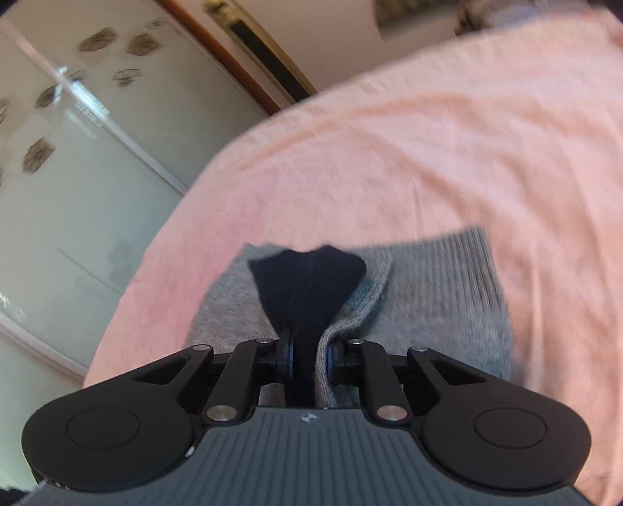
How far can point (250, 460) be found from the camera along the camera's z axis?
0.04m

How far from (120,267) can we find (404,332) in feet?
3.04

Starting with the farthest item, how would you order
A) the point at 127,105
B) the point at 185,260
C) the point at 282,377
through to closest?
the point at 127,105
the point at 185,260
the point at 282,377

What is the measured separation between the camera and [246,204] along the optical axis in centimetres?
41.9

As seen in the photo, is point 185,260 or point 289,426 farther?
point 185,260

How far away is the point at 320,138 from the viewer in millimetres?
395

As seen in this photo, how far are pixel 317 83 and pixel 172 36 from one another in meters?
0.78

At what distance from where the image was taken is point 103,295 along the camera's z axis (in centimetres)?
73.6

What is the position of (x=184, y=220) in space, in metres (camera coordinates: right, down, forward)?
(-0.269, -0.088, 0.589)

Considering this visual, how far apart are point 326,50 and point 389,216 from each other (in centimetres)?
122.8

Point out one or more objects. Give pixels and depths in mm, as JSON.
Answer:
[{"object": "bedspread", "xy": [389, 156], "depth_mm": 269}]

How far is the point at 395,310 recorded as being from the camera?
141mm

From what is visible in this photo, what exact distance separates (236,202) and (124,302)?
37.6cm

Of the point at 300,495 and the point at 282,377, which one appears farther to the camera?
the point at 282,377

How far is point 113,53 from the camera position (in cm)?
75.9

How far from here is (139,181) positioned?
868 millimetres

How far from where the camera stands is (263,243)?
320 millimetres

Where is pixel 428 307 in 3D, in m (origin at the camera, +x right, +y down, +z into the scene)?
(0.059, 0.023, 0.133)
